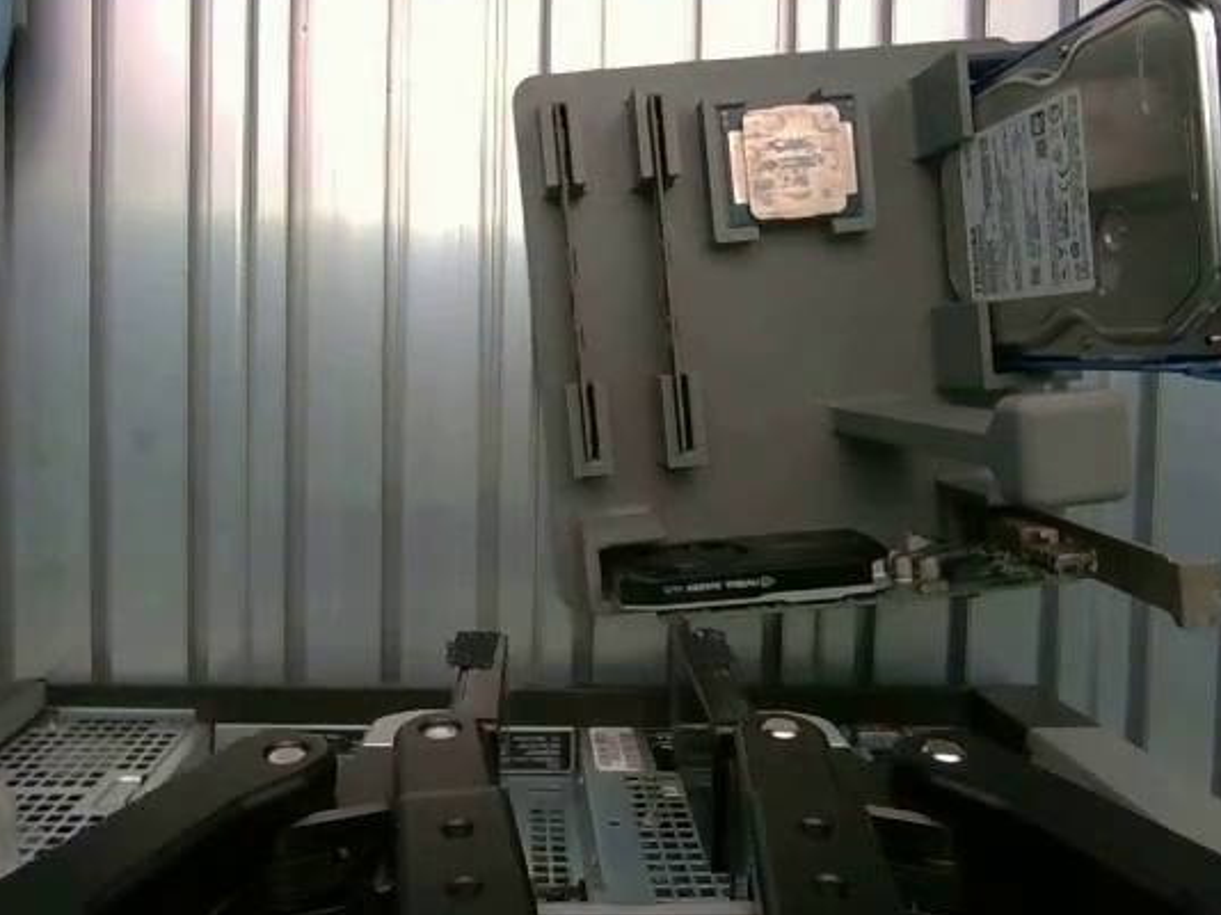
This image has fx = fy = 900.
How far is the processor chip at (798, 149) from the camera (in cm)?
35.4
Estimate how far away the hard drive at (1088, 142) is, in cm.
27.3
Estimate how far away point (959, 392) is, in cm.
36.1
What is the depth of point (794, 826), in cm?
8.4
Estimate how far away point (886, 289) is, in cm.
36.5
